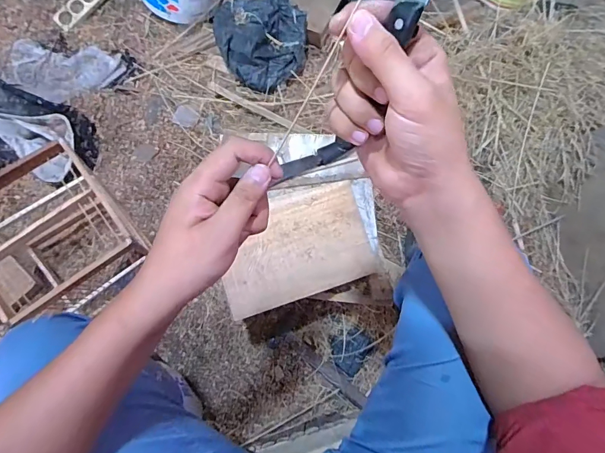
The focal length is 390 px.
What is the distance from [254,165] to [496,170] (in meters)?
0.883

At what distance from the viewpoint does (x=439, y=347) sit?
0.412 meters

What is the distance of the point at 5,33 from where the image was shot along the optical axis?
103.0cm

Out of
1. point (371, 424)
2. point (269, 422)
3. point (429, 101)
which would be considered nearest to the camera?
point (429, 101)

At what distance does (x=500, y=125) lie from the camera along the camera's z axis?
1011mm

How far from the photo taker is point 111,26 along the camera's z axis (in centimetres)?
110.3

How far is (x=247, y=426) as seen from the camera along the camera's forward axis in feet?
2.710

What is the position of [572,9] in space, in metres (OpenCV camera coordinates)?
(0.693, -0.558, 1.009)

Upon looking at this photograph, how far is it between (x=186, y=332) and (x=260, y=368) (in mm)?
195

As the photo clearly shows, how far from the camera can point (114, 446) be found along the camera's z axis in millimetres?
417

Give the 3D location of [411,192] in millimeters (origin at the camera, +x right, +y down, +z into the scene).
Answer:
(79, -24, 286)

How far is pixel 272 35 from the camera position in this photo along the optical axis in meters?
1.022

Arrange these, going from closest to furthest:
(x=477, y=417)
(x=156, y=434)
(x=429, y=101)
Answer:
(x=429, y=101) → (x=477, y=417) → (x=156, y=434)

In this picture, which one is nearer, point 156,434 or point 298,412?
point 156,434

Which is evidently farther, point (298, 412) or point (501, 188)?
point (501, 188)

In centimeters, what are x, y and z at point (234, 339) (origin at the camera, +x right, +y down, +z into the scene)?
(-15.2, 25.4, 88.0)

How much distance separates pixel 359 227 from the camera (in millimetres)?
763

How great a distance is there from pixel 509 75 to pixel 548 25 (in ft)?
0.498

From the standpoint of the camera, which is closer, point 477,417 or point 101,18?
point 477,417

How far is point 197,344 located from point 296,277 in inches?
13.64

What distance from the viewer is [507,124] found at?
3.287ft

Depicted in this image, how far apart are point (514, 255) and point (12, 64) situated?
121.2 centimetres

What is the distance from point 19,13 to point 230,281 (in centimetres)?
102.3
